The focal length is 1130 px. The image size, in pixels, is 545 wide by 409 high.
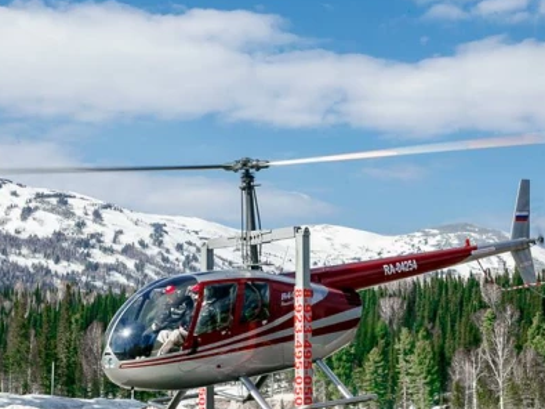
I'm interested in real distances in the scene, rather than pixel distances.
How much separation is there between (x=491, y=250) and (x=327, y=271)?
5686 millimetres

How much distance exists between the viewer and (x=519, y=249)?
2762 centimetres

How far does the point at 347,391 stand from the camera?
19.3 m

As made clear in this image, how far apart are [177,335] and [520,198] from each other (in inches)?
504

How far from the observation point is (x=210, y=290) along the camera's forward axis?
19.2 m

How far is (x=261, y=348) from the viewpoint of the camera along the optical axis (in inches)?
784

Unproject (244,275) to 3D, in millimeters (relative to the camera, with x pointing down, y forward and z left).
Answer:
(1240, 19661, 482)

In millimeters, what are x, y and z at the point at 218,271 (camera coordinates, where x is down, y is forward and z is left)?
(1162, 19546, 934)

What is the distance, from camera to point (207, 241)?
71.2 feet

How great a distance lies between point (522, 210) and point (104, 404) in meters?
36.4

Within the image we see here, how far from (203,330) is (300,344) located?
1655 millimetres

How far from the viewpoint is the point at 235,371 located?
19.8m

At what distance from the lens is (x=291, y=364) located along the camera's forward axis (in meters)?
20.5

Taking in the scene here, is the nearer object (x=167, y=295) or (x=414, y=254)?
(x=167, y=295)

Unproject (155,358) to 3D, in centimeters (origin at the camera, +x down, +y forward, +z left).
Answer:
(256, 1880, 195)

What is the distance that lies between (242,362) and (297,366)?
1.30 meters

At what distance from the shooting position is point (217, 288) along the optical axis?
19238mm

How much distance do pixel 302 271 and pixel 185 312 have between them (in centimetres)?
209

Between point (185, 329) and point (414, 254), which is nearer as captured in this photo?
point (185, 329)

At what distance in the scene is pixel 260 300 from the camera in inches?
779
